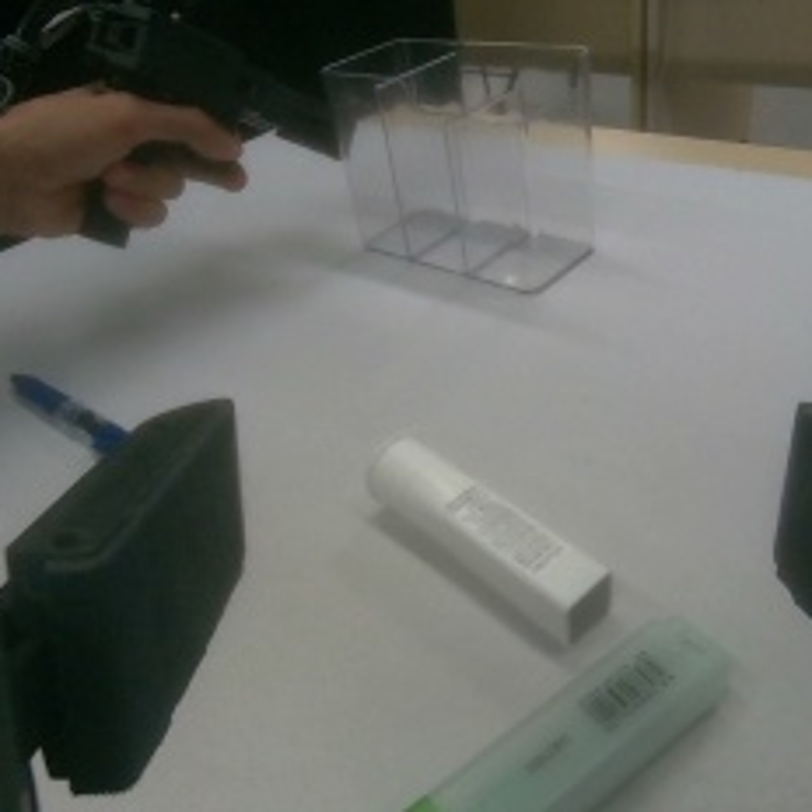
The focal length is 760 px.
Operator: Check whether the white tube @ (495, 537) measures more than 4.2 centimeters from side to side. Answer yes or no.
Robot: no
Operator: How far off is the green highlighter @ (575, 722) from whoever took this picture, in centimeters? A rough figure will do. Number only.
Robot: 18
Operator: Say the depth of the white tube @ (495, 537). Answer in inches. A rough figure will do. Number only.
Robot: 9
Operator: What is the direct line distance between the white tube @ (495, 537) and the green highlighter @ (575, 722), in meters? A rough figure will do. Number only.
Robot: 0.06
